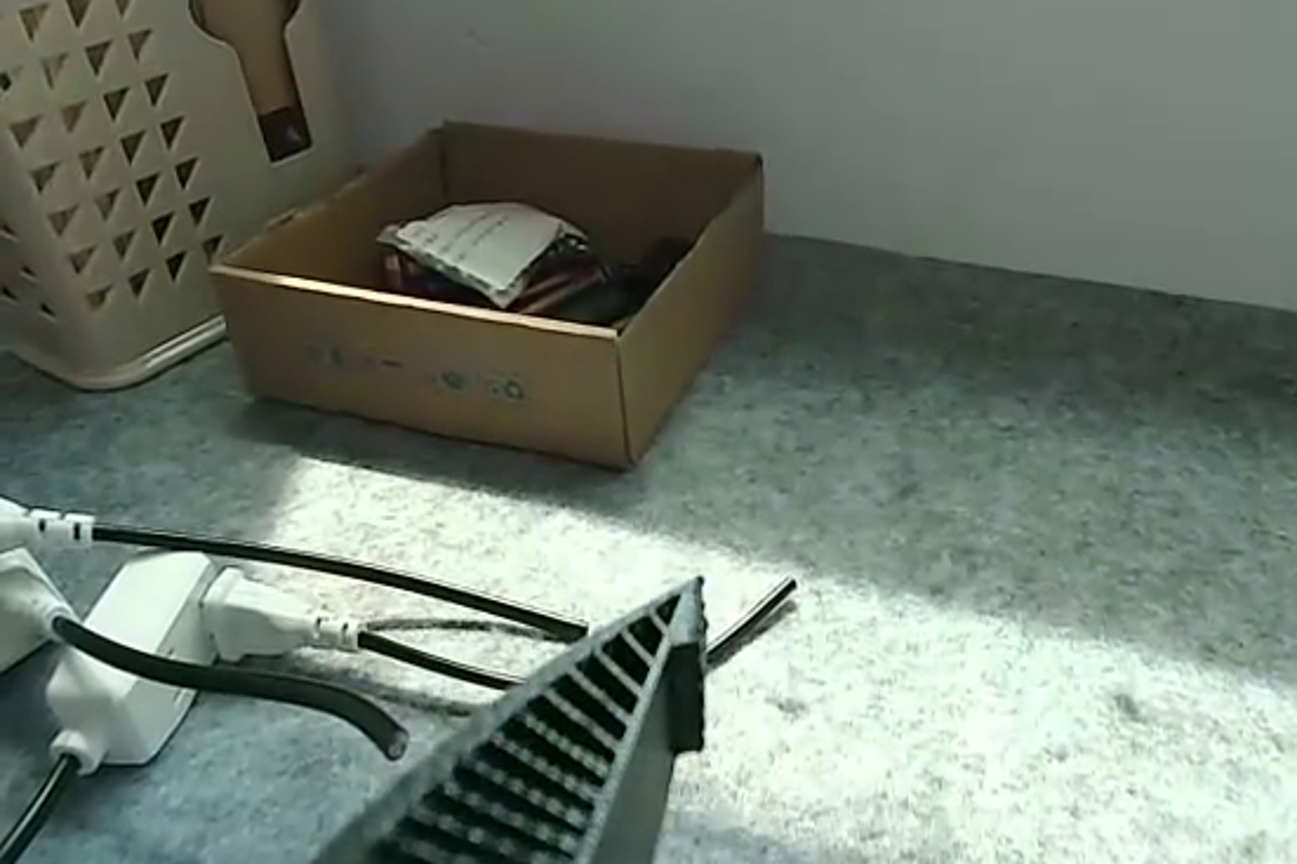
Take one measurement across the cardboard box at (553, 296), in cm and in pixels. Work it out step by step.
Real size ≈ 18.0 cm
Edge pixels: (223, 264), (735, 315)
Apparent size = sqrt((735 - 223)^2 + (315 - 264)^2) = 515 px
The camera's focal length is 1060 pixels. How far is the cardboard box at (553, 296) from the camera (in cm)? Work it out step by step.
Distance from the camera = focal length * real size / apparent size = 1060 * 18.0 / 515 = 37.0 cm
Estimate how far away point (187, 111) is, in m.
0.39
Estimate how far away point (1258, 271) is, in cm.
42.1
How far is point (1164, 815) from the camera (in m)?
0.24
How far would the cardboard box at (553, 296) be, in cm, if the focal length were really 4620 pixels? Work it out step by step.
Distance from the camera = focal length * real size / apparent size = 4620 * 18.0 / 515 = 161.5 cm
